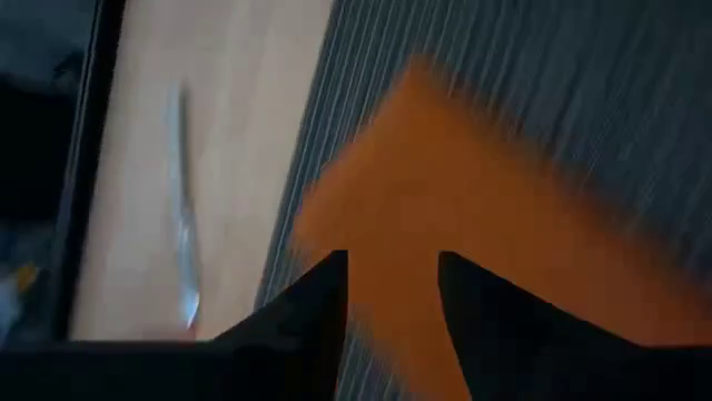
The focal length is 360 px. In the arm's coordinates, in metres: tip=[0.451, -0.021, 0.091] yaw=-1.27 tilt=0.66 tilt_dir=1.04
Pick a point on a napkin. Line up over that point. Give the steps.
Napkin: pixel (478, 212)
Going straight down, the gripper lands at: (458, 259)
Offset right in the picture ≈ 0.012 m
Offset up in the picture ≈ 0.023 m
Picture right, in the arm's axes = (cos(yaw), sin(yaw)) = (cos(-1.27), sin(-1.27)) = (0.296, -0.955)
Picture up, in the arm's axes = (-sin(yaw), cos(yaw)) = (0.955, 0.296)
Move = offset right * picture right + offset up * picture up = 0.012 * (0.296, -0.955) + 0.023 * (0.955, 0.296) = (0.026, -0.005) m
Goal = tip + move = (0.451, -0.021) + (0.026, -0.005) = (0.477, -0.026) m
Length of the move = sqrt(0.026^2 + (-0.005)^2) = 0.026 m
Lined up before the move (within 0.02 m)? 0.026 >= 0.02, so no
